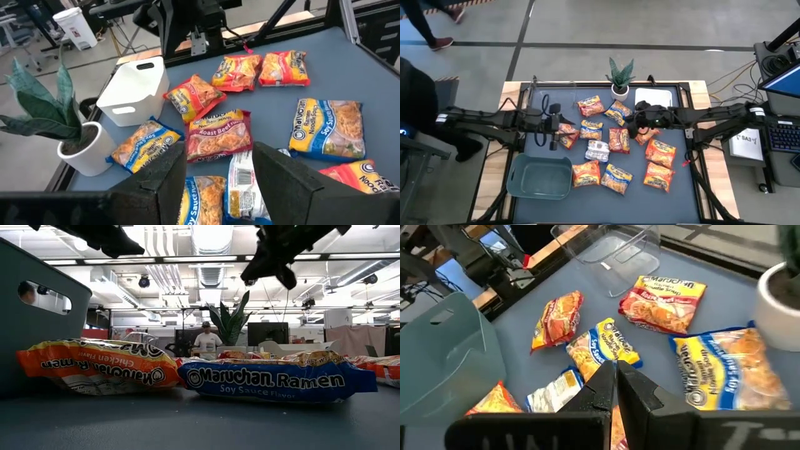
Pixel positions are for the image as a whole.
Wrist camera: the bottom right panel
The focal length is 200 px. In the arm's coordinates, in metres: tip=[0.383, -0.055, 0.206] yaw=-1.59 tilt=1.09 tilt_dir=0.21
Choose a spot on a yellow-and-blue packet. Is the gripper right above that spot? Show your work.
Yellow-and-blue packet: at (606, 347)
Where the gripper would land: (671, 445)
Error right in the image ≈ -0.070 m
Error up in the image ≈ 0.145 m
Image right, in the arm's axes = (cos(yaw), sin(yaw)) = (cos(-1.59), sin(-1.59)) = (-0.019, -1.000)
Image up, in the arm's axes = (-sin(yaw), cos(yaw)) = (1.000, -0.019)
Move = error right · image right + error up · image up = -0.070 · (-0.019, -1.000) + 0.145 · (1.000, -0.019) = (0.146, 0.067) m
Target = tip + move = (0.383, -0.055) + (0.146, 0.067) = (0.529, 0.012) m
Length of the move = √(0.146² + 0.067²) = 0.161 m
Lined up (within 0.02 m)? 0.161 ≥ 0.02, so no
